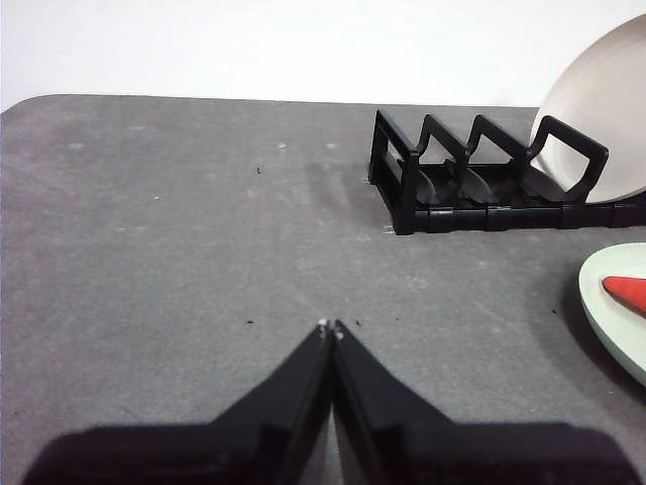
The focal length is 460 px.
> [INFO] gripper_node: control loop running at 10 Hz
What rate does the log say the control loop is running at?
10 Hz
> Camera-to-rack at 455,187 range?
~46 cm.
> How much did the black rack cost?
Can't tell from the photo
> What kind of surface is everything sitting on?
Everything is on a flat, dark grey surface with a few small specks on it.
> Which has the lower depth value, the surface at 555,132 or the surface at 415,282?
The surface at 415,282.
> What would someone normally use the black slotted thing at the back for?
Holding dishes upright
> Please identify which of the surface at 303,179 and the surface at 179,316 is nearest the camera.
The surface at 179,316.
